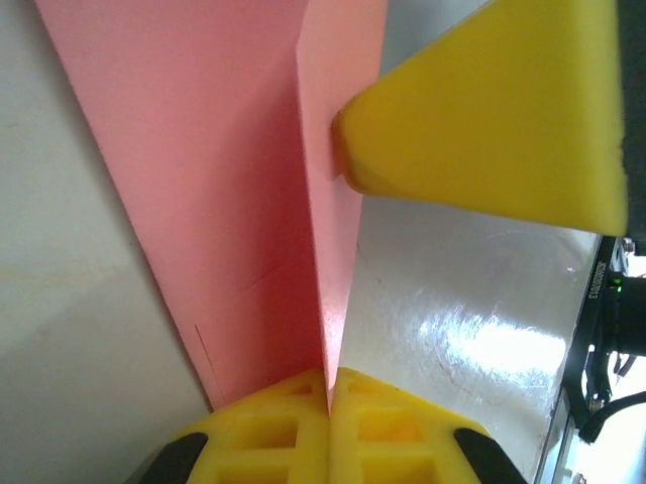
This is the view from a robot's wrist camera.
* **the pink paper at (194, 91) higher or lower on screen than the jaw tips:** higher
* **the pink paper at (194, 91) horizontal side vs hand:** left
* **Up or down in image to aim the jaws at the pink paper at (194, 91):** up
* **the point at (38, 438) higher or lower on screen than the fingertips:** lower
